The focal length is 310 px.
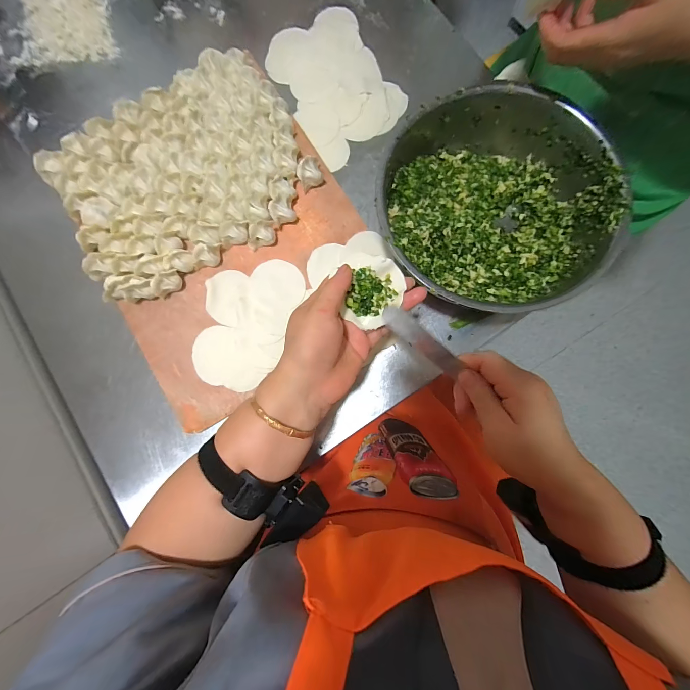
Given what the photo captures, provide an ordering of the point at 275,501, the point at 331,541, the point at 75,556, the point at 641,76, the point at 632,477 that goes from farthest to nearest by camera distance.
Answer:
the point at 632,477 → the point at 641,76 → the point at 75,556 → the point at 275,501 → the point at 331,541

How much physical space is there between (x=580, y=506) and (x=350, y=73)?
24.31 inches

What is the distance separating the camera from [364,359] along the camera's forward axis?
0.306 meters

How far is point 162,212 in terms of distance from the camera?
1.400 ft

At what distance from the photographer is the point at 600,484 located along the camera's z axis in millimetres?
233

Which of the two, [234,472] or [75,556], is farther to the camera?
[75,556]

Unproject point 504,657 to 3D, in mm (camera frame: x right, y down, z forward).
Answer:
(83, 164, 160)

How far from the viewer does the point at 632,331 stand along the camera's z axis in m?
1.016

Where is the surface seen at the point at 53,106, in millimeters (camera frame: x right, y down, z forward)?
(-478, -391, 501)

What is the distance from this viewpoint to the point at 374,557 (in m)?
0.228

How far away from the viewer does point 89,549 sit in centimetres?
34.9

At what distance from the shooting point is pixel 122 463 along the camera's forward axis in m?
0.409

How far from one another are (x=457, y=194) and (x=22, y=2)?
2.565 ft

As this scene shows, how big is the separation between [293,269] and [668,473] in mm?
1383

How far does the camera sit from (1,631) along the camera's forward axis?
0.846 ft

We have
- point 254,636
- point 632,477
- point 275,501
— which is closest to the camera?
point 254,636

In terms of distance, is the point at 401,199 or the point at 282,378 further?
the point at 401,199

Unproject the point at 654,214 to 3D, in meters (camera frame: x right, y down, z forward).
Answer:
(0.503, -0.212, 0.497)

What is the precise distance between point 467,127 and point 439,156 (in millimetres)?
48

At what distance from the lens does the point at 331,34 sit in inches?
19.09

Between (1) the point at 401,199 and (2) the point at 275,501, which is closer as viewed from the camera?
(2) the point at 275,501

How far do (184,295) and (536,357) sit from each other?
44.35 inches

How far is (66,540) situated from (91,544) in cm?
2.7
